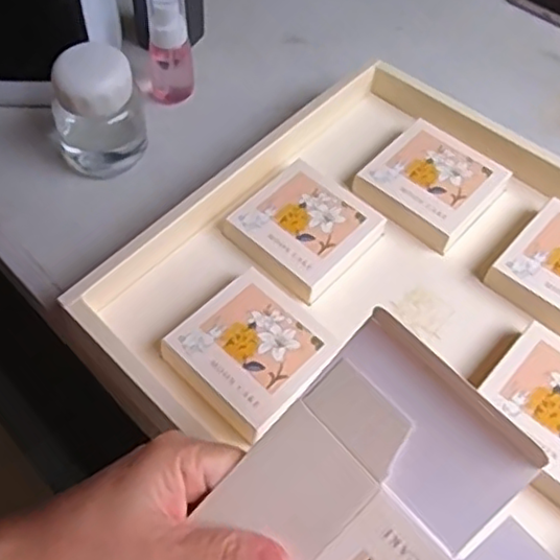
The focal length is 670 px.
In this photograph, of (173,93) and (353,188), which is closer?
(353,188)

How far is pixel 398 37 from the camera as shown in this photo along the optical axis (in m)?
0.709

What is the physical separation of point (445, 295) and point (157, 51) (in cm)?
32.2

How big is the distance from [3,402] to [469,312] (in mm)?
1148

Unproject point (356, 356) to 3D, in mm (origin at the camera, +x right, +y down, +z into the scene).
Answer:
(32, 32, 298)

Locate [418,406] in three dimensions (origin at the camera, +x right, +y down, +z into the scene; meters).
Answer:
(0.055, 0.050, 0.286)

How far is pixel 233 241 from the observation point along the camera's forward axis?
20.26 inches

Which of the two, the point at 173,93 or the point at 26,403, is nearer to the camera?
the point at 173,93

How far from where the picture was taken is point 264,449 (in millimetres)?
307

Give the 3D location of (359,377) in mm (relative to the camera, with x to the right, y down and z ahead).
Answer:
(33, 41, 297)

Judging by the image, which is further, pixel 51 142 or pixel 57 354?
pixel 57 354

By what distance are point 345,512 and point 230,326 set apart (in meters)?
0.174

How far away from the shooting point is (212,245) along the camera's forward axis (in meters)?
0.508

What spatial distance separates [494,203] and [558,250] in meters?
0.060

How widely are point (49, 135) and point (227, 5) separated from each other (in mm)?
256

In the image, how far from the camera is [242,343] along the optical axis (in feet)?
1.435

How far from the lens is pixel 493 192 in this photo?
52.4cm

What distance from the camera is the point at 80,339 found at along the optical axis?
20.49 inches

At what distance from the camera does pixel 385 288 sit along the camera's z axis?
0.491 m

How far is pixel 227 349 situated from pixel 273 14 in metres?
0.432

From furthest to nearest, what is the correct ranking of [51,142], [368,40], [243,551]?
[368,40] > [51,142] > [243,551]

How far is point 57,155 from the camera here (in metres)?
0.583

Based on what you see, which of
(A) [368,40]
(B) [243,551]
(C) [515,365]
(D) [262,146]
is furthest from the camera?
(A) [368,40]
